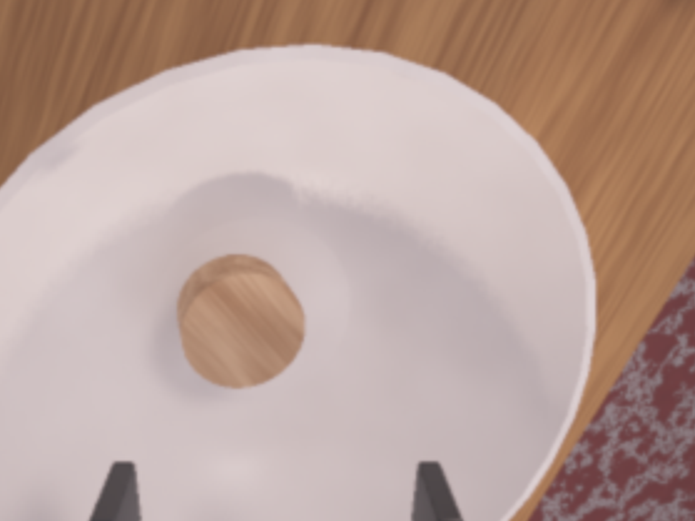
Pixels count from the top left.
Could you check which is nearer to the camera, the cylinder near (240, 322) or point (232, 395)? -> the cylinder near (240, 322)
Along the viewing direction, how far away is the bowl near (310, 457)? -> 23.7 centimetres
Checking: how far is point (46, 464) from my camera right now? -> 17.1 centimetres
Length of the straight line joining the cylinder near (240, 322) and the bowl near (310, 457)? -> 7.7 centimetres
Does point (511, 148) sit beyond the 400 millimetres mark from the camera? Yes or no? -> no
